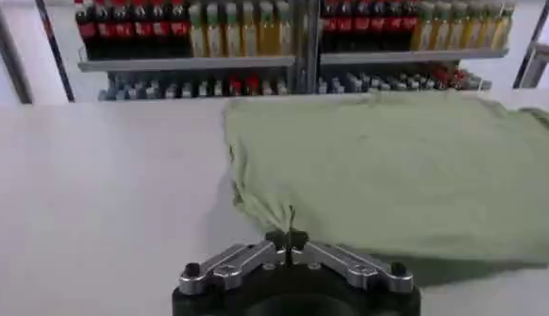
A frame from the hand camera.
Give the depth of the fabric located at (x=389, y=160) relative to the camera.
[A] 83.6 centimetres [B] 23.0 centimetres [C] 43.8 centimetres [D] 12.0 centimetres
[C]
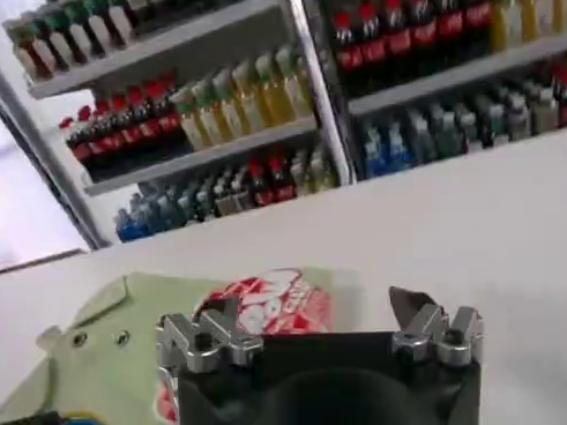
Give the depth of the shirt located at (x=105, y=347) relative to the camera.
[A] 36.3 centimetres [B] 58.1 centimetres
[A]
